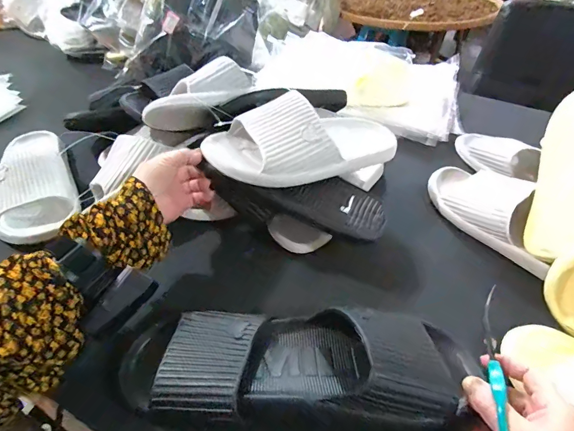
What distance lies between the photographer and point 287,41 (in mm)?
831

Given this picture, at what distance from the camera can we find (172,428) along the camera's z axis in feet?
1.09

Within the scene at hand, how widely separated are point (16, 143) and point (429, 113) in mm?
790

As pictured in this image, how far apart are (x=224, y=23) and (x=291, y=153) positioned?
506 mm

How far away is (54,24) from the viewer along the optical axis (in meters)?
0.93

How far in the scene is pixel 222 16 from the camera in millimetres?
765

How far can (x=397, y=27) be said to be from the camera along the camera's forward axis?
251.3 centimetres

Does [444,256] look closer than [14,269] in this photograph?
No

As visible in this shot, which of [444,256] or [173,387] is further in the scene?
[444,256]

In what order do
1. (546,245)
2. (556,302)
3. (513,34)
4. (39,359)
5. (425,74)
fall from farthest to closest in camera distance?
(513,34), (425,74), (546,245), (556,302), (39,359)

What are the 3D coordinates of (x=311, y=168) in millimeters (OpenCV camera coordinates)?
(30, -59, 444)

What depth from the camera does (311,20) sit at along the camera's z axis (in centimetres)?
246.4

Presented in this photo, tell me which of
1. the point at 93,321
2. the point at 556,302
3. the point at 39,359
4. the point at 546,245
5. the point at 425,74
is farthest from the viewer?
the point at 425,74

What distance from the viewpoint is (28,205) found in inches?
19.34

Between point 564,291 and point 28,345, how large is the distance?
1.758ft

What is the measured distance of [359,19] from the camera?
250.9 centimetres

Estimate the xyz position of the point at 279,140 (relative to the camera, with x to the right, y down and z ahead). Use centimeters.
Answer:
(-0.9, -9.1, 42.9)

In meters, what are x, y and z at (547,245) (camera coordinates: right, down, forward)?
(0.340, 0.040, 0.473)

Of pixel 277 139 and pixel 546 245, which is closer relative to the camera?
pixel 277 139

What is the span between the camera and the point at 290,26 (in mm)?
2442

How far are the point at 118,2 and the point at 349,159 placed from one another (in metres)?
0.66

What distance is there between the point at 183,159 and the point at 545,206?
1.566 feet

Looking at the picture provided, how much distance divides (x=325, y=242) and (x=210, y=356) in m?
0.23
